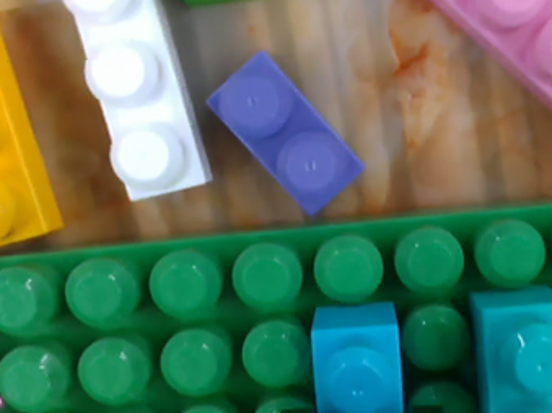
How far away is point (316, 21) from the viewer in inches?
12.36

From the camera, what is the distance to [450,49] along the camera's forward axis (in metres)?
0.31

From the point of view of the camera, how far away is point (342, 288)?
0.28 metres

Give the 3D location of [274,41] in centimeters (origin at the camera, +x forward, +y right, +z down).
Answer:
(31.6, 0.0, -7.0)

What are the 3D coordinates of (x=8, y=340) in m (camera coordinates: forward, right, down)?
(0.311, -0.106, 0.054)

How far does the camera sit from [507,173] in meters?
0.31

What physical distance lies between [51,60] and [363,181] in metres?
0.14

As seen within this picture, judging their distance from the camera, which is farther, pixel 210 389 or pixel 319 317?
pixel 210 389

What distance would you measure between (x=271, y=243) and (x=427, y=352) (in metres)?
0.07

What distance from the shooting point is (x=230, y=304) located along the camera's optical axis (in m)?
0.30

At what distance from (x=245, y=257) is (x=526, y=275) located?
0.11 m

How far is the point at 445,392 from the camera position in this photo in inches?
11.23

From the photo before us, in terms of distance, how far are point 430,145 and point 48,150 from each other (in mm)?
163

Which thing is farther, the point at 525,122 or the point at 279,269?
the point at 525,122

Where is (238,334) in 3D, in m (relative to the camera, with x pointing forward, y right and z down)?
(0.302, -0.015, 0.052)

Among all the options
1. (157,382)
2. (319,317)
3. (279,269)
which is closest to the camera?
(319,317)

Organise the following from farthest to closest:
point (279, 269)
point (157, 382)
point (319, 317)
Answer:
point (157, 382) > point (279, 269) > point (319, 317)

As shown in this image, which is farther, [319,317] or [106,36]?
[106,36]

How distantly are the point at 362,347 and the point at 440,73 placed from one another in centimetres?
14.9

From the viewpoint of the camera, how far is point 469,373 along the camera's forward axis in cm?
28.7

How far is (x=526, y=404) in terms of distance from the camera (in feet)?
0.84

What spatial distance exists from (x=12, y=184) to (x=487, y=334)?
0.19m

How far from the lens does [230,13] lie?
0.32 m
